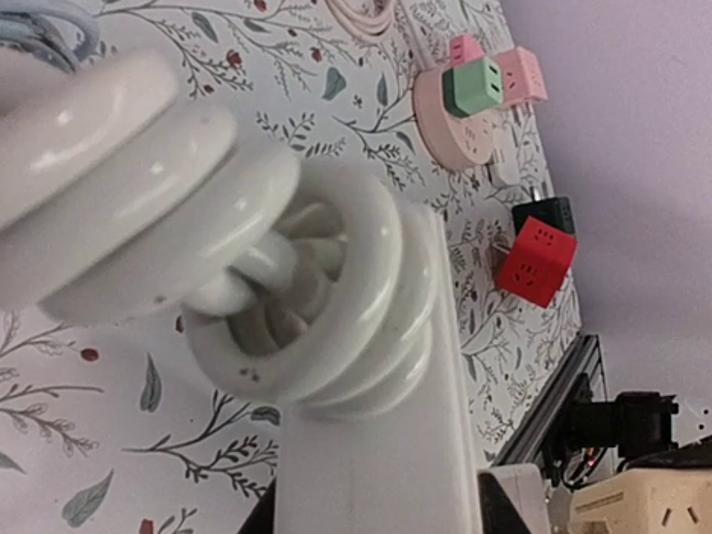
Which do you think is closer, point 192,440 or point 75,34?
point 75,34

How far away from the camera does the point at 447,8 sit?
52.4 centimetres

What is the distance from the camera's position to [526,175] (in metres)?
0.622

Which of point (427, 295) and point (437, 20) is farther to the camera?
point (437, 20)

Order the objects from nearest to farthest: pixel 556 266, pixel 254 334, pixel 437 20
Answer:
pixel 254 334
pixel 556 266
pixel 437 20

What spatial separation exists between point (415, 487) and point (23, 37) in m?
0.206

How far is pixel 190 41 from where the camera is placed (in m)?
0.258

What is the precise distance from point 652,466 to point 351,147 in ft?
0.902

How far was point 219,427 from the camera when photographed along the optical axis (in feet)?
0.807

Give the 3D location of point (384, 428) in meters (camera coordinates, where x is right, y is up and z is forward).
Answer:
(0.004, -0.023, 0.070)

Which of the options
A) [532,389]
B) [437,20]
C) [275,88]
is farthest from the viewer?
[532,389]

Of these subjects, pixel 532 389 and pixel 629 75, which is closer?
pixel 532 389

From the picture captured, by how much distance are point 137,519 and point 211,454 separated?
5.1cm

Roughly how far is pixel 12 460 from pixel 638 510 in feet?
0.786

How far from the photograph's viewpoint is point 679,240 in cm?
65.6

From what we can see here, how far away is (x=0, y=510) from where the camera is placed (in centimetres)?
15.7

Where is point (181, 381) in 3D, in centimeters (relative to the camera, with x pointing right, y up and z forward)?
(-8.3, -5.5, 23.4)

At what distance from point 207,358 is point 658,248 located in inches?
30.39

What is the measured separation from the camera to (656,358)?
71.3 cm

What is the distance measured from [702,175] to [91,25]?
743 mm

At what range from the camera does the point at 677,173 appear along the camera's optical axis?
0.636m

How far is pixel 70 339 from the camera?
0.640 feet

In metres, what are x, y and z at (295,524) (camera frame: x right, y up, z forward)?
(-0.009, -0.036, 0.067)
